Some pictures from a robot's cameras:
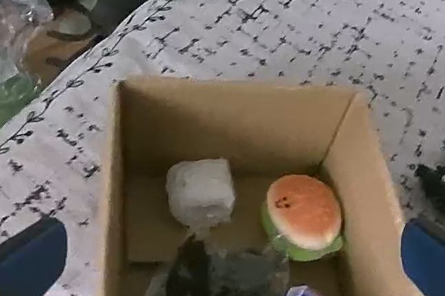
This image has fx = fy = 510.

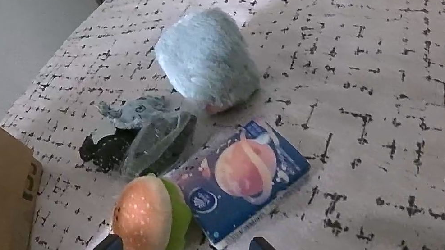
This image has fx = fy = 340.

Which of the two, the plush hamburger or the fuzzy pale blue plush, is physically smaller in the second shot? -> plush hamburger
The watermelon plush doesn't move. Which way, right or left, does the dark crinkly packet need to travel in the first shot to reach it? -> right
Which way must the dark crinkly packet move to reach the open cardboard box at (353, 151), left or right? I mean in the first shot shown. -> right
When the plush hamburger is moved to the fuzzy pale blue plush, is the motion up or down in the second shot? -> up
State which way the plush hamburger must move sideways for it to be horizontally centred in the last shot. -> right
